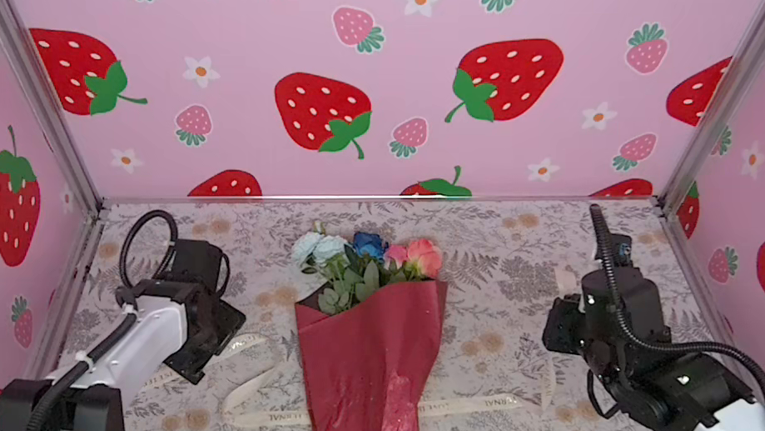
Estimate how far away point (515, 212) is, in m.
1.235
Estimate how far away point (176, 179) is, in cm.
123.8
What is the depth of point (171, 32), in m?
0.997
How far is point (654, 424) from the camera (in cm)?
53.7
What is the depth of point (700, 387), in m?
0.537
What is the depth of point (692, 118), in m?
1.136
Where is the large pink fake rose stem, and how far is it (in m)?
(424, 258), 1.094 m
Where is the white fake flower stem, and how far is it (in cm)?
(316, 248), 108.9 cm
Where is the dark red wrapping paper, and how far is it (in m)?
(371, 363), 0.928 m
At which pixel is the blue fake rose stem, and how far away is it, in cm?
(370, 244), 108.0 cm
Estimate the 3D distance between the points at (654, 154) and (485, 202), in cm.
34.0
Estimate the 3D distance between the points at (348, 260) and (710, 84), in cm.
71.5
